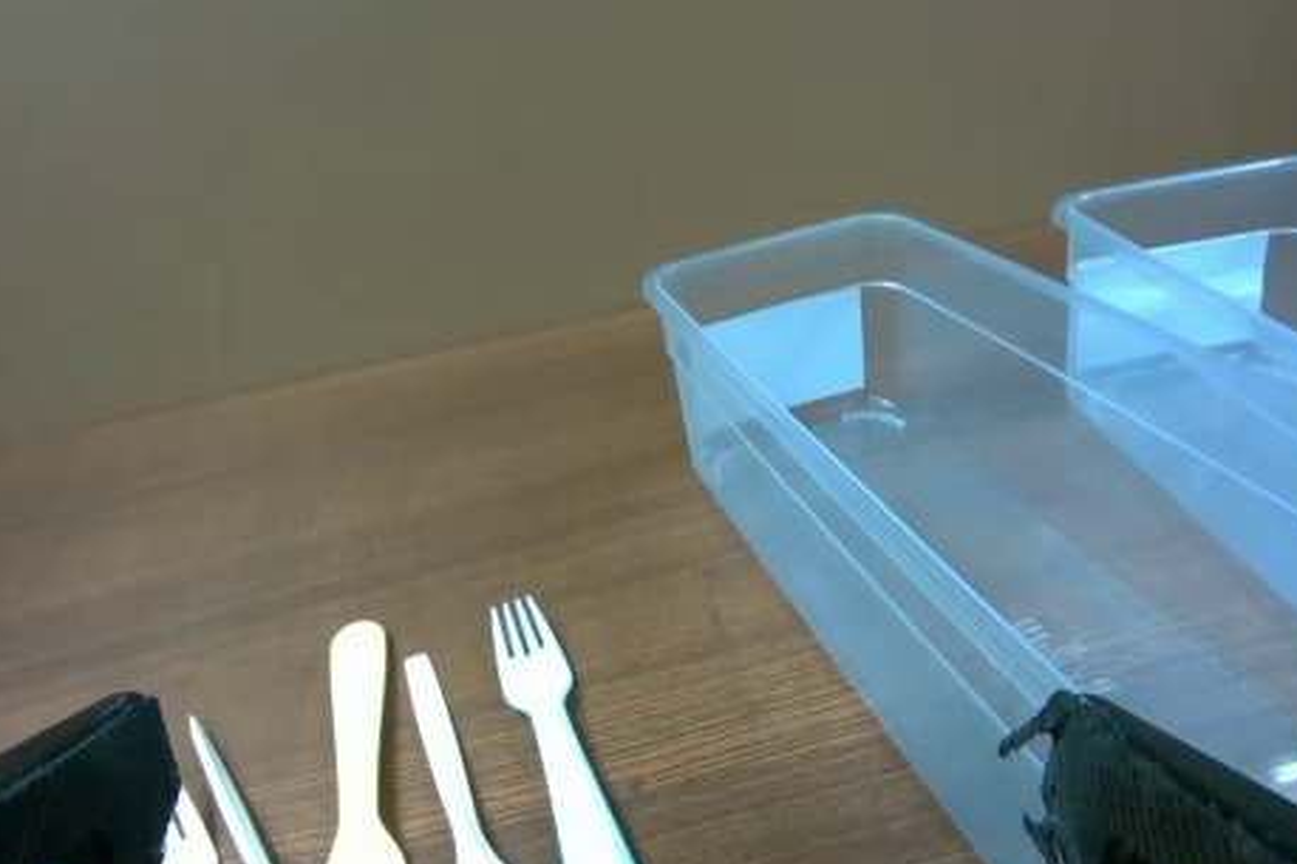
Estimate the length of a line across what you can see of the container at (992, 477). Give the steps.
Physical size ≈ 15.6 cm
Opposite edges: (885, 722), (1281, 424)
Size in the image = √((1281 - 885)² + (722 - 424)²) = 496 px
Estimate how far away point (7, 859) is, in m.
0.07
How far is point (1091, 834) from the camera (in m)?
0.09
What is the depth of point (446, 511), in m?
0.46
